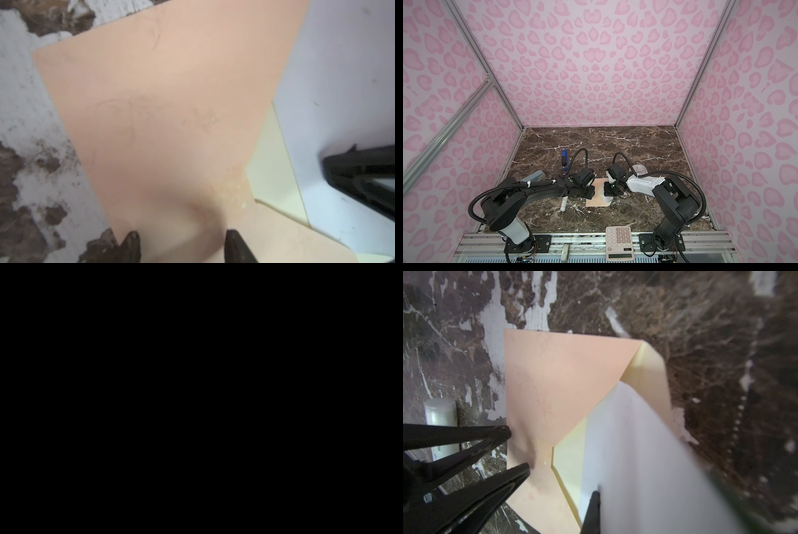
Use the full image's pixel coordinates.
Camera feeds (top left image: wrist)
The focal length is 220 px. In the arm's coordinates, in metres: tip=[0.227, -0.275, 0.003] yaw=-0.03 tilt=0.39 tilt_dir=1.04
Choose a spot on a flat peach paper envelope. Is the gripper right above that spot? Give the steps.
Flat peach paper envelope: pixel (165, 105)
Going straight down, the gripper lands at: (176, 234)
Gap right in the picture ≈ -0.005 m
Gap up in the picture ≈ 0.054 m
Picture right, in the arm's axes = (cos(yaw), sin(yaw)) = (cos(-0.03), sin(-0.03)) = (1.000, -0.030)
Picture up, in the arm's axes = (-sin(yaw), cos(yaw)) = (0.030, 1.000)
Move = gap right × picture right + gap up × picture up = -0.005 × (1.000, -0.030) + 0.054 × (0.030, 1.000) = (-0.003, 0.054) m
Goal = tip + move = (0.227, -0.275) + (-0.003, 0.054) = (0.224, -0.221) m
Length of the move = √((-0.003)² + 0.054²) = 0.054 m
Lined up (within 0.02 m)? 0.054 ≥ 0.02, so no
